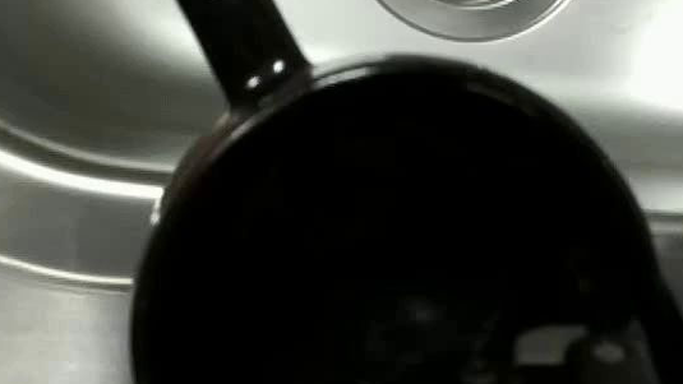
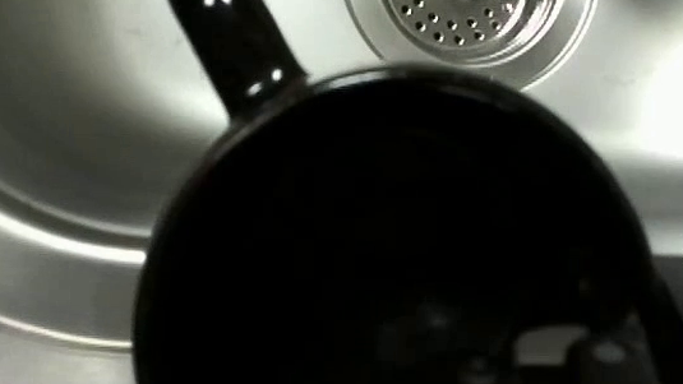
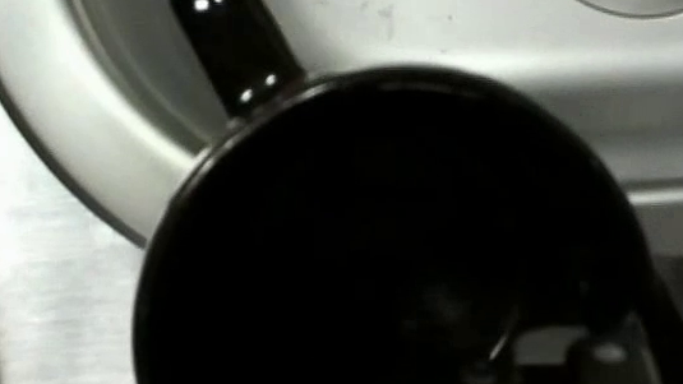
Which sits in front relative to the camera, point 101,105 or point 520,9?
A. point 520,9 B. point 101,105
B
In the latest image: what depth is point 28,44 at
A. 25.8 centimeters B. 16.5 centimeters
A
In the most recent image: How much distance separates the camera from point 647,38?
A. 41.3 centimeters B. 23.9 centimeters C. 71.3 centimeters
A
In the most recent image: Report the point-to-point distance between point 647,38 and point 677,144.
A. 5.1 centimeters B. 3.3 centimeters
A
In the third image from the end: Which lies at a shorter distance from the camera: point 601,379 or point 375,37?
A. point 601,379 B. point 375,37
A
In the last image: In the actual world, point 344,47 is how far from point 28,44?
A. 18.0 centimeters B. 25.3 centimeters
A
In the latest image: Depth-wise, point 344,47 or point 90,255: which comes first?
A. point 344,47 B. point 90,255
B
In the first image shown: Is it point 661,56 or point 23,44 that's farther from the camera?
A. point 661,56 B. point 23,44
A
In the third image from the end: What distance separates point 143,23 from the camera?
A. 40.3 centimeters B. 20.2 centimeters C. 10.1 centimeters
A
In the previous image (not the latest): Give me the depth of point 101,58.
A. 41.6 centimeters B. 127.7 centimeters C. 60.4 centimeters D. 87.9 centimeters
A
